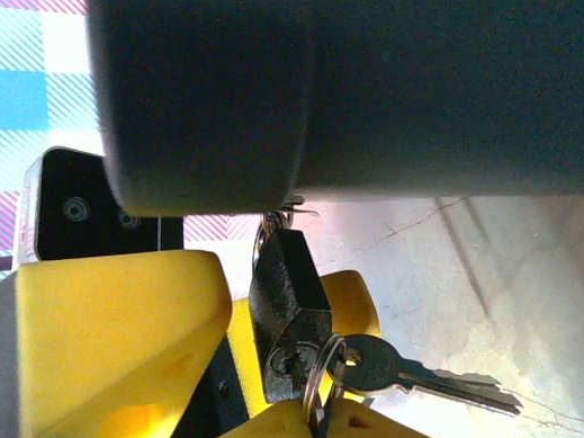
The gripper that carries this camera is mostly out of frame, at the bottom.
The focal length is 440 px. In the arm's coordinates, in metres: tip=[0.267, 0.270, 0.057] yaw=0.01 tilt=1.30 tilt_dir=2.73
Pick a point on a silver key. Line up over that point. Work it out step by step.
Silver key: at (376, 367)
Spot straight below the gripper: (319, 428)
Error right in the picture ~ -0.005 m (measured parallel to the ground, though from here the point appears right of the landing spot)
Error up in the picture ~ 0.010 m
Picture right, in the arm's axes = (cos(yaw), sin(yaw)) = (cos(0.01), sin(0.01)) = (1.000, 0.010)
Picture up, in the arm's axes = (-sin(yaw), cos(yaw)) = (-0.010, 1.000)
Move = error right * picture right + error up * picture up = -0.005 * (1.000, 0.010) + 0.010 * (-0.010, 1.000) = (-0.005, 0.010) m
New position = tip + move = (0.267, 0.270) + (-0.005, 0.010) = (0.262, 0.280) m
Distance to move = sqrt((-0.005)**2 + 0.010**2) = 0.011 m
Lined up to begin with (within 0.02 m)? 0.011 < 0.02, so yes
